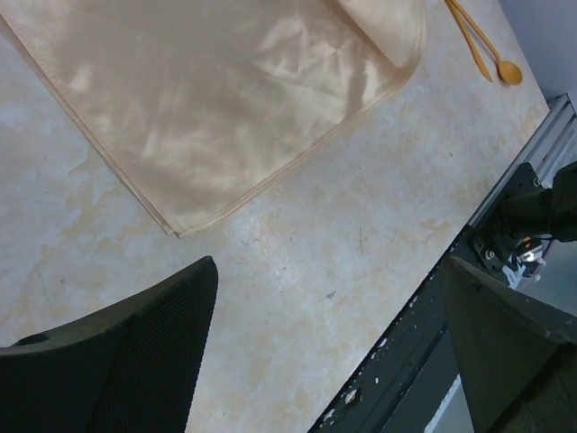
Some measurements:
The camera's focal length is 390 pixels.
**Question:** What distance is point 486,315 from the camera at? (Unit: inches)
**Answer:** 3.9 in or so.

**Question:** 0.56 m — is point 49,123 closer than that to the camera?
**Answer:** Yes

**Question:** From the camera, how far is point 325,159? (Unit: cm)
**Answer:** Roughly 41.0 cm from the viewpoint.

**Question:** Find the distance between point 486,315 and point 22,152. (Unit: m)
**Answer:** Around 0.316 m.

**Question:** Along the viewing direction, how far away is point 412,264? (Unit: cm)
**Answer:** Estimated at 45.2 cm.

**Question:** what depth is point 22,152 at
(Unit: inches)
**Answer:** 11.6 in or so.

